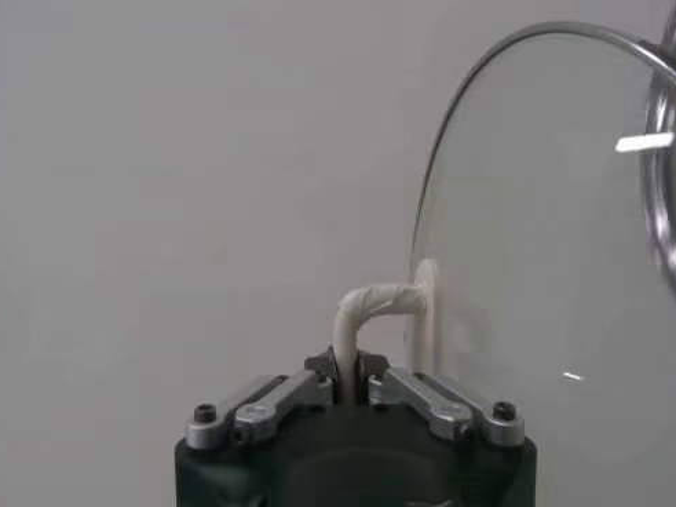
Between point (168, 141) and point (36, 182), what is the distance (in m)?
0.187

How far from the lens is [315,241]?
540 mm

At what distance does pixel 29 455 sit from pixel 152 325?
26.4cm

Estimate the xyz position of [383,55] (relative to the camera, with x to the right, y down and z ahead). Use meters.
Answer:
(0.051, -0.223, 0.515)

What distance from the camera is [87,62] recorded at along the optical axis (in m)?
0.537

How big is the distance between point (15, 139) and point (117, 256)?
0.200m

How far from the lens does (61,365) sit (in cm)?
58.0

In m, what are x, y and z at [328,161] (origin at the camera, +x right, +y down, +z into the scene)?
(-0.012, -0.107, 0.531)

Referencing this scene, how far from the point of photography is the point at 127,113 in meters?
0.539

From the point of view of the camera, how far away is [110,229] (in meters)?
0.556

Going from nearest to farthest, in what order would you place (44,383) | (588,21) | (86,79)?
1. (588,21)
2. (86,79)
3. (44,383)

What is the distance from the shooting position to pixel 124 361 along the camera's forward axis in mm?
572

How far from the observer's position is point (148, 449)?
1.904 feet

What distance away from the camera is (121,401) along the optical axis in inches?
22.76

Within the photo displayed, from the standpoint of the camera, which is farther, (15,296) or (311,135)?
(15,296)

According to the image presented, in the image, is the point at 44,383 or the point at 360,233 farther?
the point at 44,383

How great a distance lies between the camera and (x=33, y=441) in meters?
0.593

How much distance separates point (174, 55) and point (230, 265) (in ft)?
0.844

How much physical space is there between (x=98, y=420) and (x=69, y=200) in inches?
11.47

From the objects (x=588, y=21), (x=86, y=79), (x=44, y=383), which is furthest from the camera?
(x=44, y=383)

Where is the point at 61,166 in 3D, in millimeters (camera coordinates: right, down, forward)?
(-350, -110, 553)

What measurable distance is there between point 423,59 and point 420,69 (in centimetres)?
1.1

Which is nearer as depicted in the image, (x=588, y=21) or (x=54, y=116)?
(x=588, y=21)
